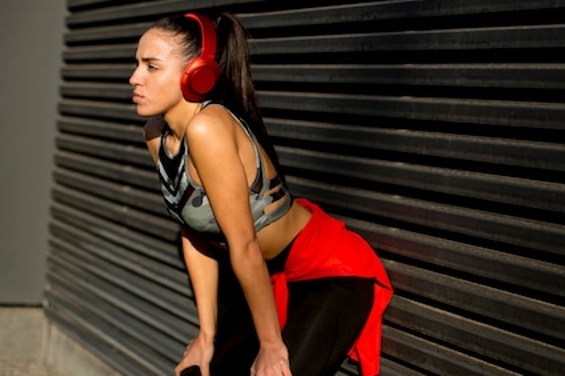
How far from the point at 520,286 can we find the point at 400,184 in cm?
63

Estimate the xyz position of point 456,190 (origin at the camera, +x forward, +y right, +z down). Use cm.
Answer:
(260, 62, 1)

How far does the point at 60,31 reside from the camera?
5.54 meters

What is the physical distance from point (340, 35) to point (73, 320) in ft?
10.4

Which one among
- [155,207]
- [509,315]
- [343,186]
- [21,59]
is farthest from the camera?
[21,59]

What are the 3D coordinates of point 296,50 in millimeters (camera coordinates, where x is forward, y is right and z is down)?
(3343, 65, -631)

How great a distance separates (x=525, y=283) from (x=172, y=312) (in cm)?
243

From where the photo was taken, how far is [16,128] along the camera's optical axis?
18.2ft

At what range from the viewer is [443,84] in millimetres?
2627

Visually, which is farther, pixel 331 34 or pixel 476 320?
pixel 331 34

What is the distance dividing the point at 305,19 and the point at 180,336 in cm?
196

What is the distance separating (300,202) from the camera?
9.85 feet

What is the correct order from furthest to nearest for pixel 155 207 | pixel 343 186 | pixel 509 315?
pixel 155 207 > pixel 343 186 > pixel 509 315

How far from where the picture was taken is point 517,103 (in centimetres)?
239

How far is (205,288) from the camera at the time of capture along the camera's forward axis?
3.10 meters

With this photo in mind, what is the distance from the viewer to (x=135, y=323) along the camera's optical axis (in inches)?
182

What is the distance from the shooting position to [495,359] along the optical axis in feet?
8.24

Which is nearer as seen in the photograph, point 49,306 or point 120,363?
point 120,363

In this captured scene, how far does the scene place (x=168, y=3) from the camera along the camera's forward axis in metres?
4.33

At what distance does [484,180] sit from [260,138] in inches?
33.1

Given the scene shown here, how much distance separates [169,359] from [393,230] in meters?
1.93

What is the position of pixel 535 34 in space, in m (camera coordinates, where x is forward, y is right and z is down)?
(2.31, 0.81, -0.50)

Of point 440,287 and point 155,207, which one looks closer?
point 440,287
